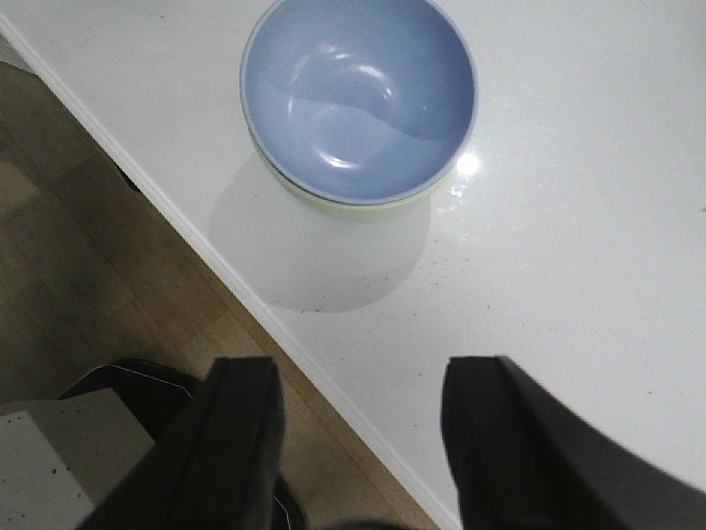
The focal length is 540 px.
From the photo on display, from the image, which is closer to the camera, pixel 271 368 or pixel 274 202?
pixel 271 368

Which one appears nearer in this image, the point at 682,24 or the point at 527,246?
the point at 527,246

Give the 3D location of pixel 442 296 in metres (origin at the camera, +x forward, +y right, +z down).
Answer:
(0.344, 0.059, 0.028)

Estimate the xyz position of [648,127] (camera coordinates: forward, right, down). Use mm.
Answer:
(394, 215, -89)

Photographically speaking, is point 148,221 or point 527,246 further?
point 148,221

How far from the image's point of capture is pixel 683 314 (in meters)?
0.345

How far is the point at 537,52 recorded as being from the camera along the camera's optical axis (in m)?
0.416

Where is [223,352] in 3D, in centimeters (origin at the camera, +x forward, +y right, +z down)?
(110.3, -25.5, 20.4)

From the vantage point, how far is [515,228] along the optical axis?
36.3cm

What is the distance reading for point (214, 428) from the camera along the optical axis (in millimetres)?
87

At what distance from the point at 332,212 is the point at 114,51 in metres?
0.221

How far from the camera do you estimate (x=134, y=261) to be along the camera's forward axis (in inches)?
45.91

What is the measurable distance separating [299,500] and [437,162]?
862mm

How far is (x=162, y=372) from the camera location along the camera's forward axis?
3.385ft

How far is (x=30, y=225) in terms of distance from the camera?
46.97 inches

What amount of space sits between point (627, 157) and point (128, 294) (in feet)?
3.328

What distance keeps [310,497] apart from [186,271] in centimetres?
51.7

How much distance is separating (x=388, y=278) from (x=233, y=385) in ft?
0.831

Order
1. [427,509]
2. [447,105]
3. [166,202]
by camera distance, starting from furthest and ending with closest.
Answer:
[166,202]
[447,105]
[427,509]

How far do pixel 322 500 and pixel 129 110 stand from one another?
2.756ft

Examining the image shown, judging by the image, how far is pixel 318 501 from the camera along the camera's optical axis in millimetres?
1005

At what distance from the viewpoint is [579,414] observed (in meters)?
0.322

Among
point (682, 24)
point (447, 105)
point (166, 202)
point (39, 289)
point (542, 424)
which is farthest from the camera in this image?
point (39, 289)
